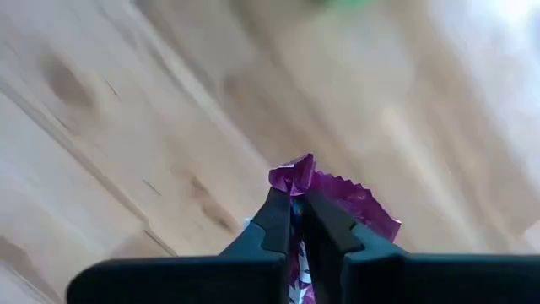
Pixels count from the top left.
**Question:** How far from the camera would you say the spot at pixel (298,245) is?
A. 7.6 in B. 3.7 in C. 1.8 in D. 15.7 in
**Answer:** B.

**Question:** Work out how far the spot at pixel (277,149) is from the camera's viewpoint.
A. 4.0 in B. 2.2 in C. 1.2 in D. 7.2 in
**Answer:** D.

**Question:** Camera-to-spot at pixel (140,89) range?
A. 13.6 in B. 1.3 in C. 6.3 in D. 2.9 in
**Answer:** C.

**Question:** What is the distance between the camera and the spot at pixel (62,204)?
A. 11.2 in B. 6.5 in C. 19.3 in
**Answer:** B.

